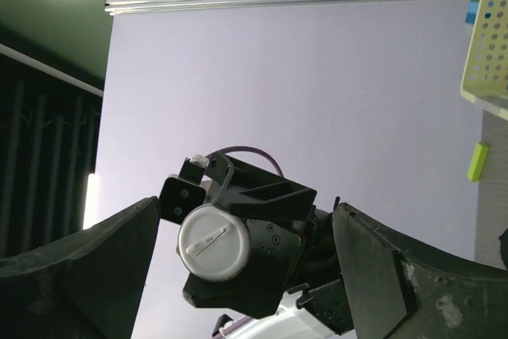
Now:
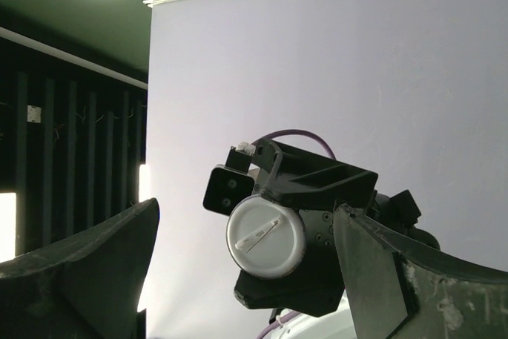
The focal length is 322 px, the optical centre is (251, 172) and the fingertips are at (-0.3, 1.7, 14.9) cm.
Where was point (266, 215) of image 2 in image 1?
[216, 223]
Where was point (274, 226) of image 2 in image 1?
[222, 233]
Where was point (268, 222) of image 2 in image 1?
[218, 230]
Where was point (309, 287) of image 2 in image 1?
[252, 290]
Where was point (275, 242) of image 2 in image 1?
[223, 248]
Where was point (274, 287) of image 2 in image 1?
[219, 289]
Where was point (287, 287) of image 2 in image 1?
[231, 289]
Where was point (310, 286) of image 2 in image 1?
[252, 289]
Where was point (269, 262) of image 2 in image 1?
[216, 266]
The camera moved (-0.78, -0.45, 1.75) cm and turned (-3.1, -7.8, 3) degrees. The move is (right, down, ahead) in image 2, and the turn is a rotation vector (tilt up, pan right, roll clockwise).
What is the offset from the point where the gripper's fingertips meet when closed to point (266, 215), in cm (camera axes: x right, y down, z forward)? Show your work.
Same point in image 1: (216, 223)
Lens distortion: small
Without the rotation = (216, 223) rotated by (3.1, 7.8, -3) degrees = (262, 206)
Disparity in y = 206 - 215 = -9 px, too small to triangulate
Depth by eye ~ 15.4 cm
Right of the camera = (x - centre x) * depth / focal length = (266 - 251) * 15.4 / 322 = 0.7 cm
Down from the camera = (y - centre y) * depth / focal length = (215 - 172) * 15.4 / 322 = 2.1 cm
Offset = (right, down, depth) - fingertips = (0.7, 2.1, 15.4) - (-0.3, 1.7, 14.9) = (1.0, 0.4, 0.5) cm
Would the fingertips close on that exact spot? yes
